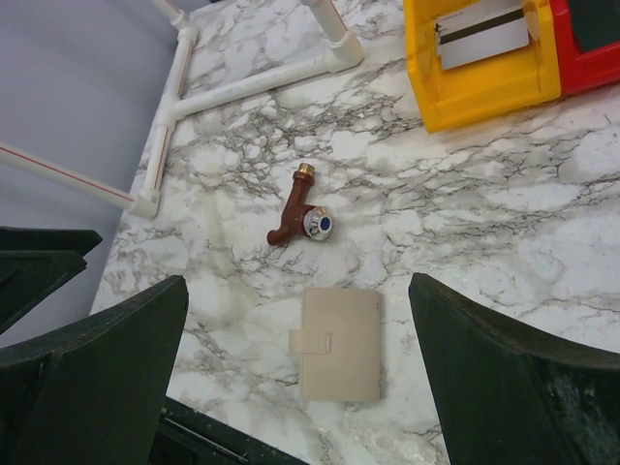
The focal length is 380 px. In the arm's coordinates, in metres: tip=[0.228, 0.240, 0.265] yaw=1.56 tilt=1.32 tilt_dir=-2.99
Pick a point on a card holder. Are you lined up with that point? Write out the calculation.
Card holder: pixel (340, 344)
Spot straight below the gripper: (450, 346)
Gap right in the image ≈ -0.093 m
Gap up in the image ≈ 0.004 m
Image right, in the arm's axes = (cos(yaw), sin(yaw)) = (cos(1.56), sin(1.56)) = (0.011, 1.000)
Image up, in the arm's axes = (-sin(yaw), cos(yaw)) = (-1.000, 0.011)
Move = gap right * image right + gap up * image up = -0.093 * (0.011, 1.000) + 0.004 * (-1.000, 0.011) = (-0.005, -0.093) m
New position = tip + move = (0.228, 0.240) + (-0.005, -0.093) = (0.223, 0.147) m
Distance to move = sqrt((-0.005)^2 + (-0.093)^2) = 0.093 m
Lined up (within 0.02 m)? 0.093 >= 0.02, so no
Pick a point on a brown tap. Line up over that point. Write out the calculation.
Brown tap: pixel (295, 208)
Spot straight below the gripper: (450, 346)
Gap right in the image ≈ -0.145 m
Gap up in the image ≈ 0.161 m
Image right, in the arm's axes = (cos(yaw), sin(yaw)) = (cos(1.56), sin(1.56)) = (0.011, 1.000)
Image up, in the arm's axes = (-sin(yaw), cos(yaw)) = (-1.000, 0.011)
Move = gap right * image right + gap up * image up = -0.145 * (0.011, 1.000) + 0.161 * (-1.000, 0.011) = (-0.163, -0.143) m
New position = tip + move = (0.228, 0.240) + (-0.163, -0.143) = (0.065, 0.097) m
Distance to move = sqrt((-0.163)^2 + (-0.143)^2) = 0.217 m
Lined up to begin with (within 0.02 m)? 0.217 >= 0.02, so no
